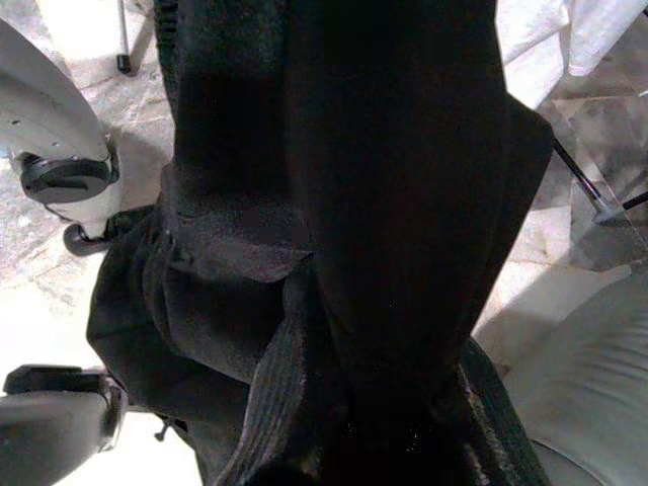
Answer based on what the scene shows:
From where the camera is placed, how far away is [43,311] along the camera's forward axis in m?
0.695

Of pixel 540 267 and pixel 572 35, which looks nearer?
pixel 572 35

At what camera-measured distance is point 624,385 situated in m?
0.450

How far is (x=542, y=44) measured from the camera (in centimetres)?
65.3

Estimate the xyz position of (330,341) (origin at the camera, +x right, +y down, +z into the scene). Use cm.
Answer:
(0.1, 1.6, 6.4)

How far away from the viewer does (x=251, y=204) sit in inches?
3.08

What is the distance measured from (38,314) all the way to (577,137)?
123.7 centimetres

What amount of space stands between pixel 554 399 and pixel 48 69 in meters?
0.610

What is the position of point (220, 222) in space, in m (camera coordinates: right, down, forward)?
(-0.021, -0.003, 0.084)

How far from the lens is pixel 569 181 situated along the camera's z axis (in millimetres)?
991

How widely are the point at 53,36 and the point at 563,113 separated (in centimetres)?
119.4

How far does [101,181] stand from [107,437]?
0.264m

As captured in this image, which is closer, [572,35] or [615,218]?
[572,35]

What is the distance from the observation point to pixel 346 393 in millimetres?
59

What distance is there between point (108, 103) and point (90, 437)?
26.67 inches

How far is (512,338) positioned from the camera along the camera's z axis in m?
0.853

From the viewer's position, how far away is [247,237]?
83 millimetres

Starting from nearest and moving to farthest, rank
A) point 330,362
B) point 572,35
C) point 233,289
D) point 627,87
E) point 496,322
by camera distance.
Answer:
point 330,362
point 233,289
point 572,35
point 496,322
point 627,87

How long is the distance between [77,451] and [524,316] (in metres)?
0.826

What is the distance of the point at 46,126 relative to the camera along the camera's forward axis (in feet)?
1.096

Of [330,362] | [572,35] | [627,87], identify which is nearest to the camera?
[330,362]

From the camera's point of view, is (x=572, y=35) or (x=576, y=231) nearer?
(x=572, y=35)

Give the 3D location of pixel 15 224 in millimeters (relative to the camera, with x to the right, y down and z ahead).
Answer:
(-546, -26, 726)
